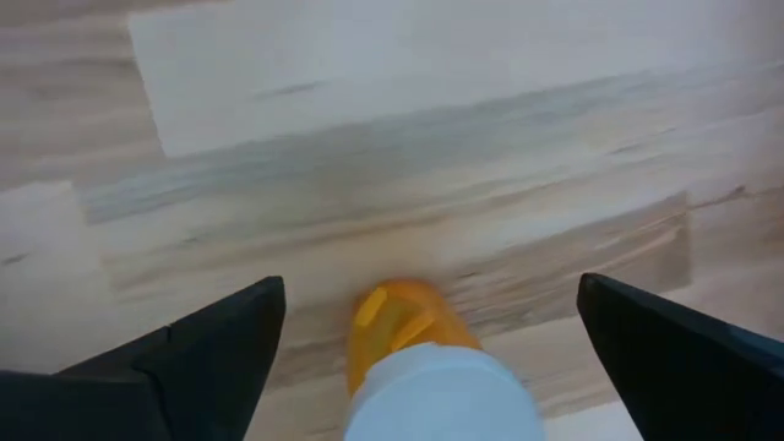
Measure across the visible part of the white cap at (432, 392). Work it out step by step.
Real size ~ 3.4 cm
Endpoints: (358, 392), (527, 392)
Size in pixels = 527 - 358 = 169 px
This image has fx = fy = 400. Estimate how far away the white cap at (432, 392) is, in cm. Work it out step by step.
Depth = focal length * real size / size in pixels = 400 * 3.4 / 169 = 8.0 cm
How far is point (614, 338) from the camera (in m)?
0.092
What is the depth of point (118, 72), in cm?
11.9
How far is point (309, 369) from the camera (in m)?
0.145
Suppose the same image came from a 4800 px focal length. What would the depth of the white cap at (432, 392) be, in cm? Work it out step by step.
Depth = focal length * real size / size in pixels = 4800 * 3.4 / 169 = 96.6 cm
